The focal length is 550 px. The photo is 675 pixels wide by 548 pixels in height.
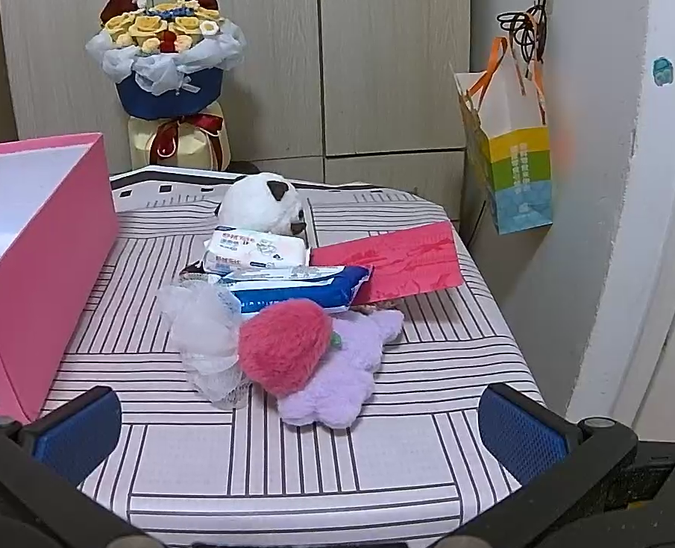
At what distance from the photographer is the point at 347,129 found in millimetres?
1243

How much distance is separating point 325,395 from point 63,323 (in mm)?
212

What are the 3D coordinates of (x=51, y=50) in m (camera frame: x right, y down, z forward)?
(-0.615, -0.488, 1.023)

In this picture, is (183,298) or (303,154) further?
(303,154)

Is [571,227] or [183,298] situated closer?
[183,298]

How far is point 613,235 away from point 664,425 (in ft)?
1.406

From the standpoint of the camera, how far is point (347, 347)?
13.85 inches

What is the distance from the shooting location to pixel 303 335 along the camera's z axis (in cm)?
31.7

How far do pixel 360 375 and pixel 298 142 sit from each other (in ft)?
3.194

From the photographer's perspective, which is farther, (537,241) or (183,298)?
(537,241)

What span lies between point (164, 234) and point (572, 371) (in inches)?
26.21

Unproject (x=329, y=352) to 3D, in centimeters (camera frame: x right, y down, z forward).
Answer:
(-0.5, 4.8, 34.2)

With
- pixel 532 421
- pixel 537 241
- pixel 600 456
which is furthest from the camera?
pixel 537 241

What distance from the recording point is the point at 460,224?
143.6cm

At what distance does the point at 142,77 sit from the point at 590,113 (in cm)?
71.3

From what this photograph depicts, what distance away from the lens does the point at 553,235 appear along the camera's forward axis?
35.95 inches

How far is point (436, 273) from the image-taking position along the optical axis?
16.38 inches

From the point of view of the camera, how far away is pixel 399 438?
329mm

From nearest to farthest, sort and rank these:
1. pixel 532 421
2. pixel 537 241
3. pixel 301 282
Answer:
pixel 532 421 < pixel 301 282 < pixel 537 241

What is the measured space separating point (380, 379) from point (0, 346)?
24.8 centimetres

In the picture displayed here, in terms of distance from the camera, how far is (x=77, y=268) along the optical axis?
420mm

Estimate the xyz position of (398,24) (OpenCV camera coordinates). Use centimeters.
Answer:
(14.2, -54.9, 114.1)

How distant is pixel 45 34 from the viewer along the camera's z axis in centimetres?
100.3
